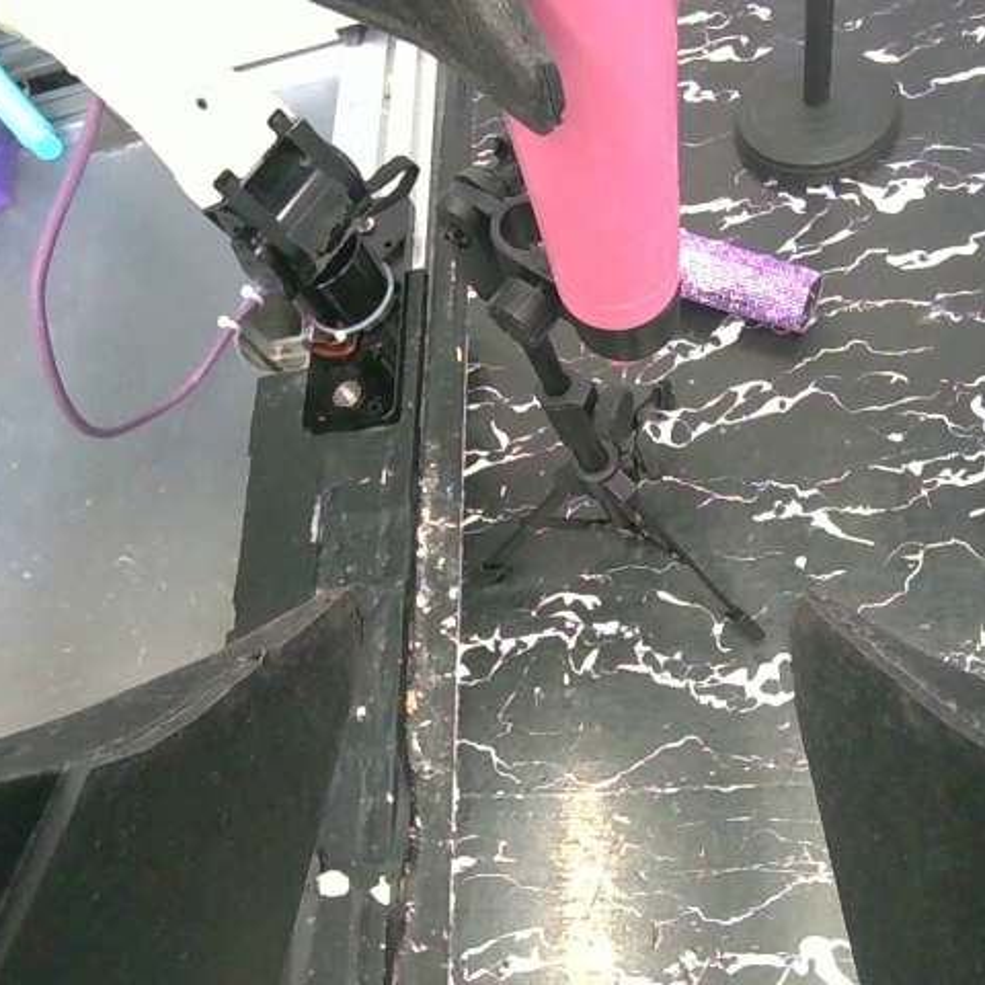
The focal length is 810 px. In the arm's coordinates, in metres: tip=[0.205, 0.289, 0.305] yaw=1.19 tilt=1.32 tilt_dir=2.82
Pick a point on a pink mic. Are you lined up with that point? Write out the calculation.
Pink mic: at (604, 173)
Where the gripper would land, going straight down: (703, 784)
Gap right in the image ~ 0.013 m, after correcting for the viewing angle (in raw pixels, the point is left of the landing spot)
Gap up in the image ~ 0.072 m
Image right, in the arm's axes = (cos(yaw), sin(yaw)) = (cos(1.19), sin(1.19)) = (0.372, 0.928)
Image up, in the arm's axes = (-sin(yaw), cos(yaw)) = (-0.928, 0.372)
Move = gap right * image right + gap up * image up = 0.013 * (0.372, 0.928) + 0.072 * (-0.928, 0.372) = (-0.062, 0.039) m
Target = tip + move = (0.205, 0.289) + (-0.062, 0.039) = (0.143, 0.328) m
Distance to move = sqrt((-0.062)**2 + 0.039**2) = 0.073 m
Lined up (within 0.02 m)? 0.073 >= 0.02, so no
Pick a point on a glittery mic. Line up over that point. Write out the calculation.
Glittery mic: at (739, 282)
Where the gripper would land, going straight down: (703, 784)
Gap right in the image ~ 0.042 m
Gap up in the image ~ 0.277 m
Image right, in the arm's axes = (cos(yaw), sin(yaw)) = (cos(1.19), sin(1.19)) = (0.372, 0.928)
Image up, in the arm's axes = (-sin(yaw), cos(yaw)) = (-0.928, 0.372)
Move = gap right * image right + gap up * image up = 0.042 * (0.372, 0.928) + 0.277 * (-0.928, 0.372) = (-0.241, 0.142) m
Target = tip + move = (0.205, 0.289) + (-0.241, 0.142) = (-0.036, 0.431) m
Distance to move = sqrt((-0.241)**2 + 0.142**2) = 0.280 m
Lined up already (within 0.02 m)? 0.280 >= 0.02, so no
